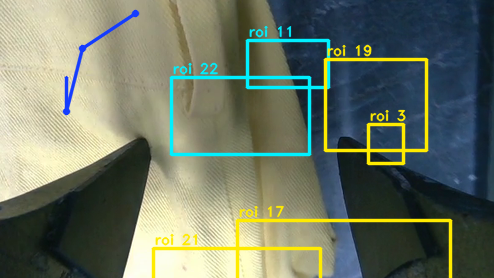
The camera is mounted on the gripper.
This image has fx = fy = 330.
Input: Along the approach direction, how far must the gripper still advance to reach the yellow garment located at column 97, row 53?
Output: Looks like 2.2 cm.
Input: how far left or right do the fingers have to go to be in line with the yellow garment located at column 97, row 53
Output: 5.9 cm left.
